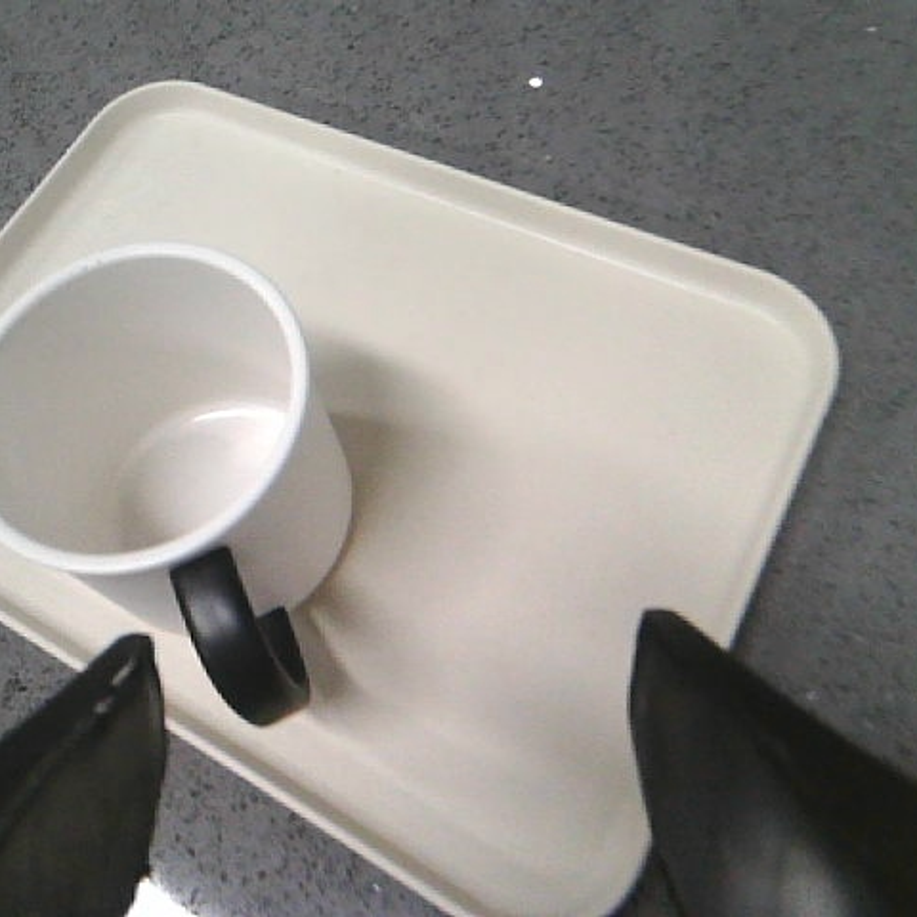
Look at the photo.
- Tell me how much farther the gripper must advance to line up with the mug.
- 8.0in.
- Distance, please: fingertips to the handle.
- 4.7in.
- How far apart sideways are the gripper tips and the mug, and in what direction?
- Left by 3.4in.
